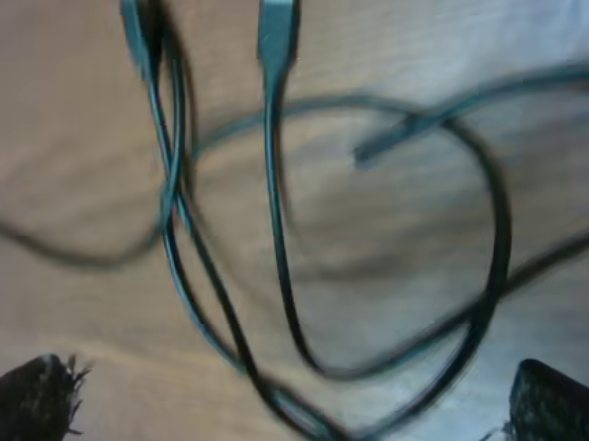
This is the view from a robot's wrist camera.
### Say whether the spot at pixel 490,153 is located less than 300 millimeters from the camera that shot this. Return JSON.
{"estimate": true}

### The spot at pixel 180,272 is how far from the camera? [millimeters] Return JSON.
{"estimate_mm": 227}

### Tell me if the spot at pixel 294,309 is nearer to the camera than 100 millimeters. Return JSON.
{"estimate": false}

